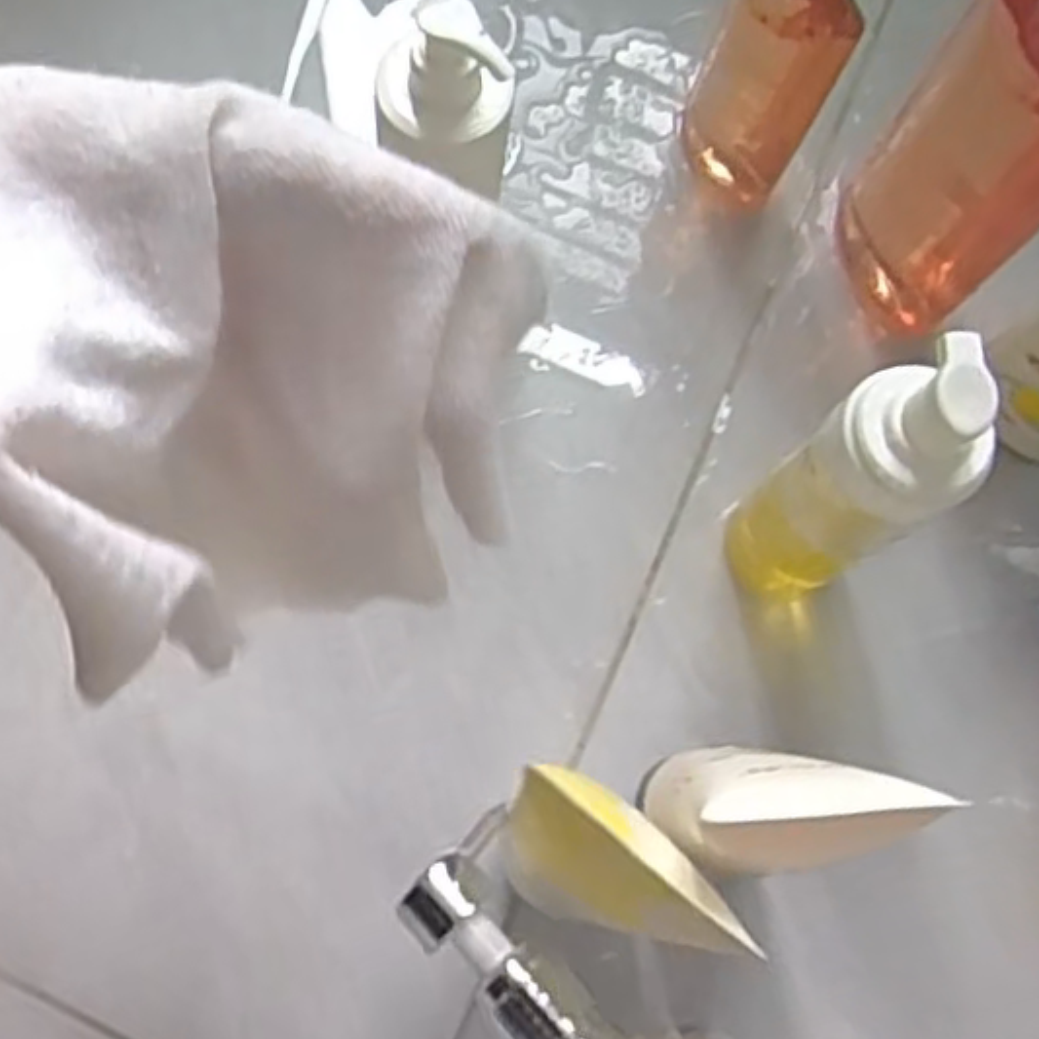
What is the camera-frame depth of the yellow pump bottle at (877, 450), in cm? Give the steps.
Edge pixels: (725, 556), (998, 389)
Physical span across the line of sight ≈ 11.1 cm
Apparent span = √((998 - 725)² + (556 - 389)²) = 320 px
Focal length ≈ 1170 px
Depth = focal length · physical span / apparent span = 1170 · 11.1 / 320 = 40.6 cm
